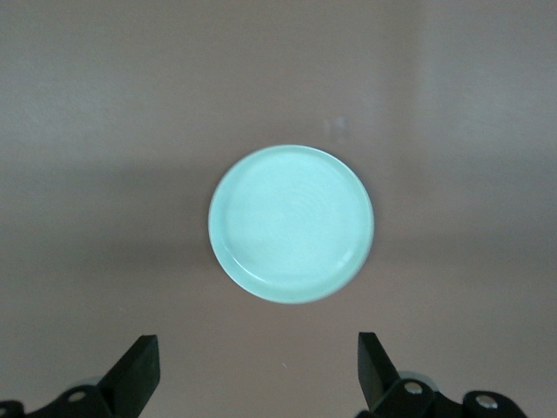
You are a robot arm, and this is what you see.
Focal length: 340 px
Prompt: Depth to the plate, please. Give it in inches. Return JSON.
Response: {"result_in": 15.6}

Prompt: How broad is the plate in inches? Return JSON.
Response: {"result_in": 7.5}

